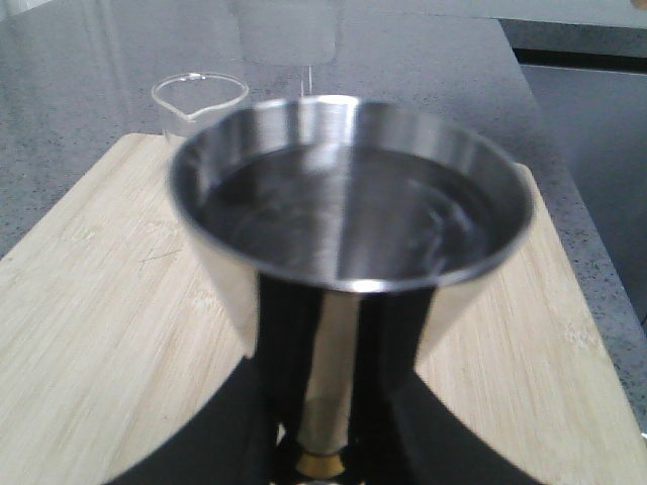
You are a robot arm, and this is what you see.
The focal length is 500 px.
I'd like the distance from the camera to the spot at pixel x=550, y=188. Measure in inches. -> 13.6 inches
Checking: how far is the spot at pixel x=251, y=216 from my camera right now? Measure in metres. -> 0.092 metres
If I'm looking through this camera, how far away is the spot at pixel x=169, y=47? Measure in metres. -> 0.555 metres
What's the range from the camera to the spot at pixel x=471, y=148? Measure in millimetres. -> 92 millimetres
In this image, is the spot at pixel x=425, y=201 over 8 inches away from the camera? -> nope
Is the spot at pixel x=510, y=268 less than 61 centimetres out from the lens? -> yep
